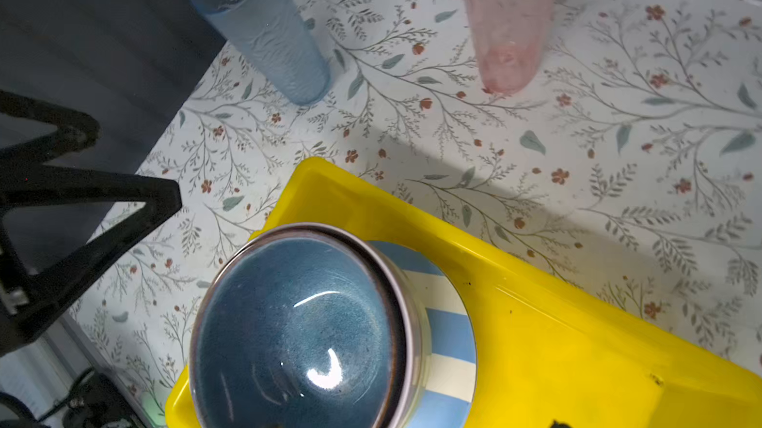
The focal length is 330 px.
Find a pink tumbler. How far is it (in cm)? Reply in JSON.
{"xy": [509, 0], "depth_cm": 24.8}
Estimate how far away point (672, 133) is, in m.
0.315
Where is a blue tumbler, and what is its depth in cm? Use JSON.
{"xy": [247, 6], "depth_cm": 29.2}
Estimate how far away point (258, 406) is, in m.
0.228
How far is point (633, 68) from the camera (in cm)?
33.6
